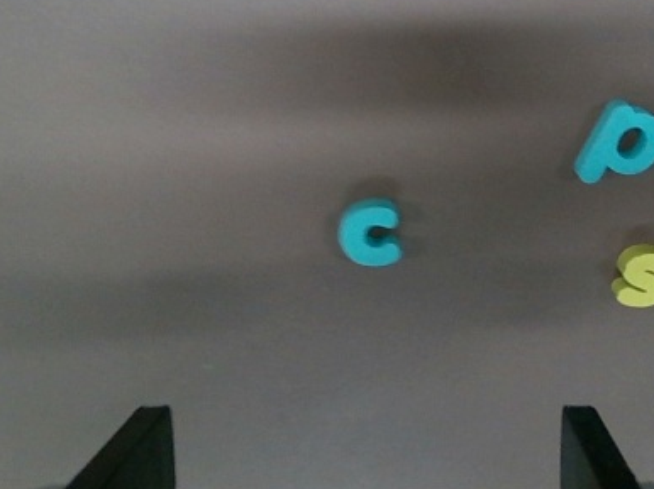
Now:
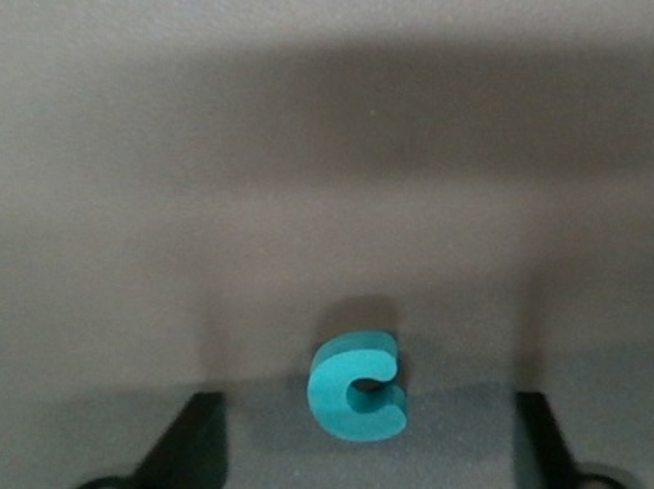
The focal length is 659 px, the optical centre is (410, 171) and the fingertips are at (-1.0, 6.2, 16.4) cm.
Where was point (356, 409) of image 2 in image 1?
[369, 245]
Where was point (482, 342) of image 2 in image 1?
[448, 210]
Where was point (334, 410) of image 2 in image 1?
[354, 244]
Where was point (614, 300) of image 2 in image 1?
[529, 187]
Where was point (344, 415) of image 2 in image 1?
[360, 248]
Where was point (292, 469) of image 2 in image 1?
[322, 284]
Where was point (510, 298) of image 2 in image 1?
[468, 184]
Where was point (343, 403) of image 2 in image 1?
[360, 241]
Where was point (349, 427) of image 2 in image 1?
[363, 256]
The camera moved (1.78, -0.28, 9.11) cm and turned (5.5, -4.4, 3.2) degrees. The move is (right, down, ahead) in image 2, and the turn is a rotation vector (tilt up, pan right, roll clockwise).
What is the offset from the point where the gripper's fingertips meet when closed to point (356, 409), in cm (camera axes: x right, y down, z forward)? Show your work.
Match in image 1: (369, 245)
Lens distortion: small
Corrected for the turn = (369, 245) rotated by (-5.5, 4.4, -3.2) degrees = (425, 311)
Disparity in y = 311 - 409 = -98 px
Pixels from centre = 311 - 171 = 140 px
Depth = (focal length · move down - pixels from centre · move ahead) / disparity = (659 · (-0.28) - 140 · 9.11) / (-98) = (-184.52 - 1275.4) / (-98) = -1459.92 / (-98) = 14.9 cm
Right of the camera = (x - centre x) · depth / focal length = (356 - 410) · 14.9 / 659 = -1.2 cm
Down from the camera = (y - centre y) · depth / focal length = (409 - 171) · 14.9 / 659 = 5.4 cm
From the fingertips = (right, down, depth) - fingertips = (-1.2, 5.4, 14.9) - (-1.0, 6.2, 16.4) = (-0.2, -0.8, -1.5) cm
Would closing now pinch that exact spot? yes
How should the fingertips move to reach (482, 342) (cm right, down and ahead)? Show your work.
Match in image 1: (448, 210)
Lens distortion: small
Corrected for the turn = (448, 210) rotated by (-5.5, 4.4, -3.2) degrees = (504, 271)
Disparity in y = 271 - 342 = -71 px
Pixels from centre = 271 - 171 = 100 px
Depth = (focal length · move down - pixels from centre · move ahead) / disparity = (659 · (-0.28) - 100 · 9.11) / (-71) = (-184.52 - 911) / (-71) = -1095.52 / (-71) = 15.4 cm
Right of the camera = (x - centre x) · depth / focal length = (482 - 410) · 15.4 / 659 = 1.7 cm
Down from the camera = (y - centre y) · depth / focal length = (342 - 171) · 15.4 / 659 = 4.0 cm
From the fingertips = (right, down, depth) - fingertips = (1.7, 4.0, 15.4) - (-1.0, 6.2, 16.4) = (2.7, -2.2, -1.0) cm
Would closing now pinch that exact spot? no
